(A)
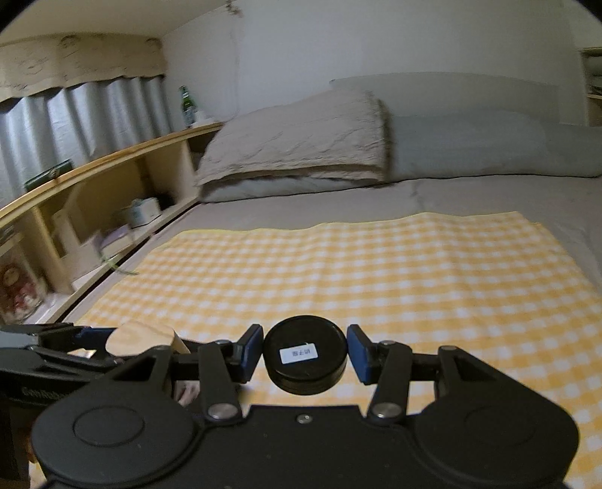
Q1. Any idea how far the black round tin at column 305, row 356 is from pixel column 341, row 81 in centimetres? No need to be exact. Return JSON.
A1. {"estimate_cm": 125}

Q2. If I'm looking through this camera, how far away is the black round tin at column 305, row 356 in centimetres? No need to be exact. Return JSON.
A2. {"estimate_cm": 12}

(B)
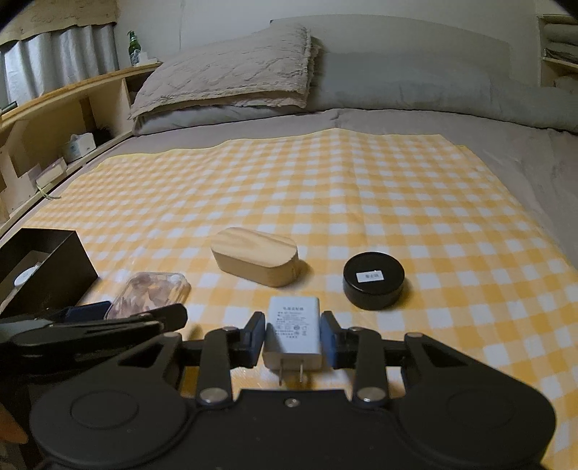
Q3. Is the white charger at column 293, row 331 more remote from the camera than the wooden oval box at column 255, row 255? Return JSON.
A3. {"estimate": false}

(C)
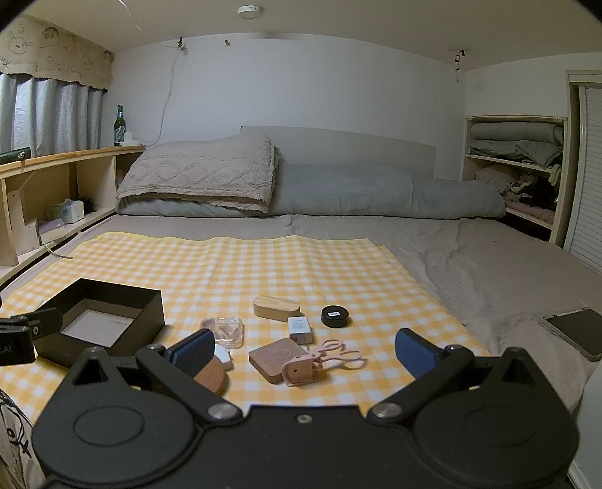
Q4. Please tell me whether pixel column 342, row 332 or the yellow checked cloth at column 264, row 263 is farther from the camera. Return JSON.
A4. {"estimate": "yellow checked cloth at column 264, row 263"}

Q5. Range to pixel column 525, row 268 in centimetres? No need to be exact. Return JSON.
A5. {"estimate_cm": 73}

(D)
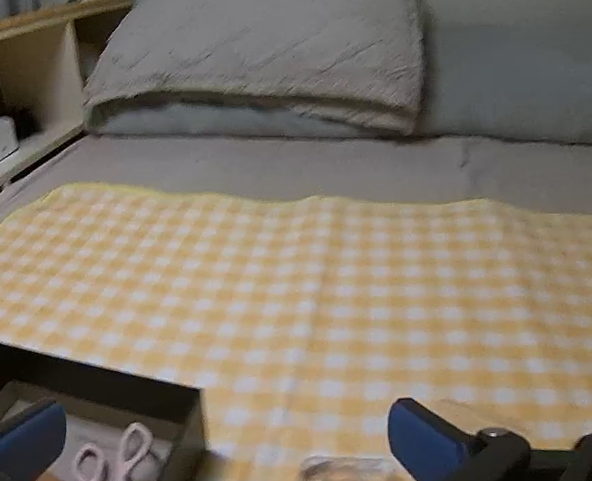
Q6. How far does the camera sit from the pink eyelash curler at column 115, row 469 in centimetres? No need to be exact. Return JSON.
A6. {"estimate_cm": 35}

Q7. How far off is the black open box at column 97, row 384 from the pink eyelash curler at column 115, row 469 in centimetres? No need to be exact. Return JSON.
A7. {"estimate_cm": 7}

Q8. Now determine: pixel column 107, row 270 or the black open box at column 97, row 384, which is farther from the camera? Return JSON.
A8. {"estimate": "pixel column 107, row 270"}

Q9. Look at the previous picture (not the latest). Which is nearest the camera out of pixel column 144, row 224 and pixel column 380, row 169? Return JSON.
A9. {"estimate": "pixel column 144, row 224"}

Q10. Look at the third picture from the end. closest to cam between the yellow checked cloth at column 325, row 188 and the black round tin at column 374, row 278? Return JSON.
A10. {"estimate": "black round tin"}

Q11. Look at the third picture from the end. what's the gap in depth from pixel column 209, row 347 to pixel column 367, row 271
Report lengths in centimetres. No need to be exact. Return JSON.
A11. {"estimate_cm": 12}

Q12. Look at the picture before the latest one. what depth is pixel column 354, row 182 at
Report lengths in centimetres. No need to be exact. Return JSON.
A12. {"estimate_cm": 128}

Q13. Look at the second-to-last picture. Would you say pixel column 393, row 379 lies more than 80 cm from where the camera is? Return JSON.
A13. {"estimate": false}

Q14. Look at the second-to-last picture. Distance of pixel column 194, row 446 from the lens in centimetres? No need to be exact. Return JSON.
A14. {"estimate_cm": 4}

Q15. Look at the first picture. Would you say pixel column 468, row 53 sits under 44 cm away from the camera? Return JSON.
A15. {"estimate": false}

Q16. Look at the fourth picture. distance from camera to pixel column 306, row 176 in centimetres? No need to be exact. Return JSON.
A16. {"estimate_cm": 86}

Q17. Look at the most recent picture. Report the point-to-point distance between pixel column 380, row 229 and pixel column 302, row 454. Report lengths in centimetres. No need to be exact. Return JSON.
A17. {"estimate_cm": 37}

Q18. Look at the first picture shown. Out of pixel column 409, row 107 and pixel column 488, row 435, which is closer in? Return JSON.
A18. {"estimate": "pixel column 488, row 435"}

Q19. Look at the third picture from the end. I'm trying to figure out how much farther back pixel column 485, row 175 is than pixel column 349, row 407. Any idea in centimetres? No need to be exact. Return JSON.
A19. {"estimate_cm": 30}

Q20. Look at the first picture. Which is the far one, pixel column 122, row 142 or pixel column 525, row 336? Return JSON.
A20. {"estimate": "pixel column 122, row 142"}

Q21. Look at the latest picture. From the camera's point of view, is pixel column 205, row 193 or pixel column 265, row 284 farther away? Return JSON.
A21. {"estimate": "pixel column 205, row 193"}

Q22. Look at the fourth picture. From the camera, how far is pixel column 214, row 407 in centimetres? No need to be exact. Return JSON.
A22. {"estimate_cm": 42}

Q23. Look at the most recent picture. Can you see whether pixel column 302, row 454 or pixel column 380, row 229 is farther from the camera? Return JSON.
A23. {"estimate": "pixel column 380, row 229"}

